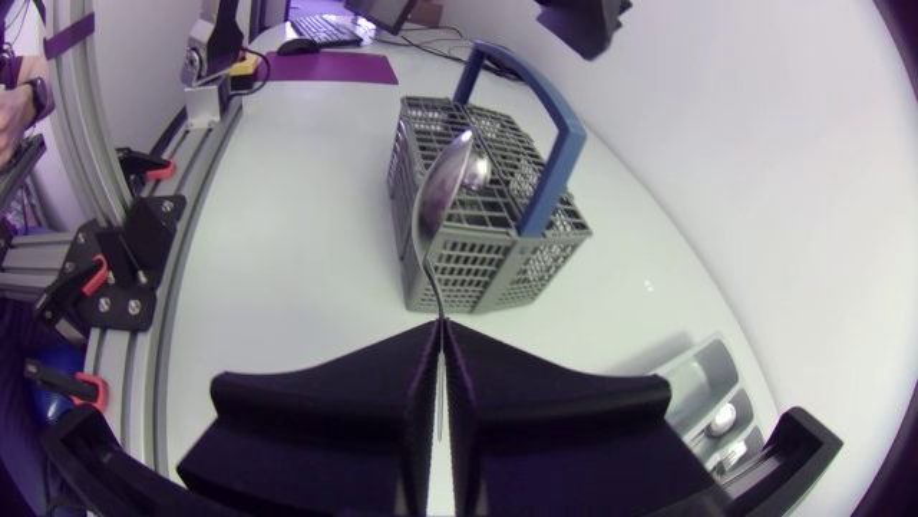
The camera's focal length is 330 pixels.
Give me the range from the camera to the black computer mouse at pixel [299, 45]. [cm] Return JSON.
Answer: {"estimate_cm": 69.6}
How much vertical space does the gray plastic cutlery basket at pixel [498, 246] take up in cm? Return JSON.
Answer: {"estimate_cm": 19.5}
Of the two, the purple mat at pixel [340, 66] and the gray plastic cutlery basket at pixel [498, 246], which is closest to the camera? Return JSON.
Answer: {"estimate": "gray plastic cutlery basket"}
